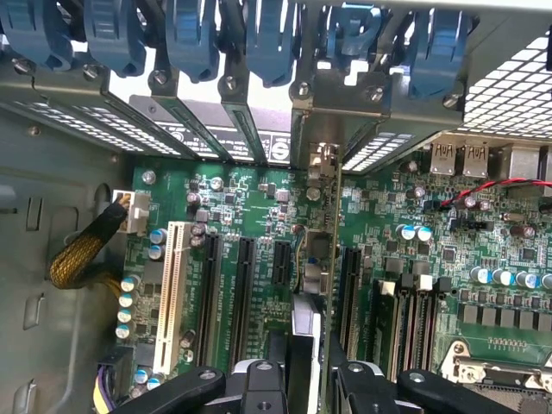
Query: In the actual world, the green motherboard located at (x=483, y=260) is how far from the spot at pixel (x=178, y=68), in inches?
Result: They're about 7.8 inches apart.
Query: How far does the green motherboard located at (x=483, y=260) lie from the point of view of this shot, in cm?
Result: The camera is 19.9 centimetres from the green motherboard located at (x=483, y=260).
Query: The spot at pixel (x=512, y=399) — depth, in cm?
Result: Roughly 19.4 centimetres from the viewpoint.
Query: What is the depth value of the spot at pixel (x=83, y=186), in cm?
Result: I'd say 17.3 centimetres.
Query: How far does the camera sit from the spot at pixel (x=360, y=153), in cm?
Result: Approximately 14.3 centimetres.
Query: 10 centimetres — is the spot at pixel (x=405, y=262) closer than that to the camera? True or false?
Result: false
